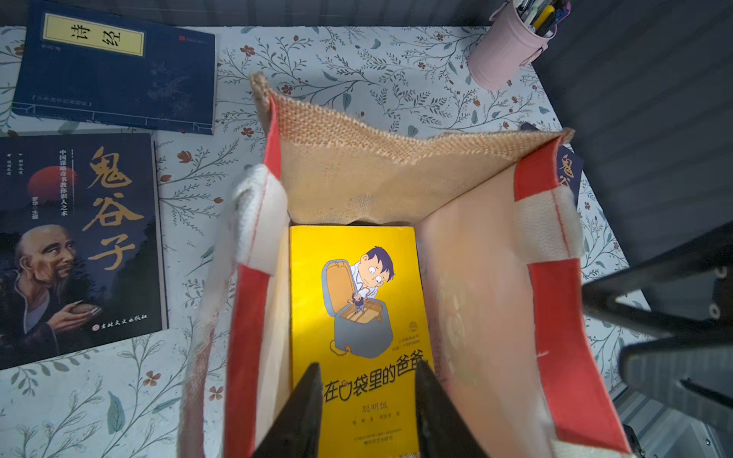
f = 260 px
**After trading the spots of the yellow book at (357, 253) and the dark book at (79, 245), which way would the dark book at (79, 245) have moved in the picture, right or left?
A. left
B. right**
B

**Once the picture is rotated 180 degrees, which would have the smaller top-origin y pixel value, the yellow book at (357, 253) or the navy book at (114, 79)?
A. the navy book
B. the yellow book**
B

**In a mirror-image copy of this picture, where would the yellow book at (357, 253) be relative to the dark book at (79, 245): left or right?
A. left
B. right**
A

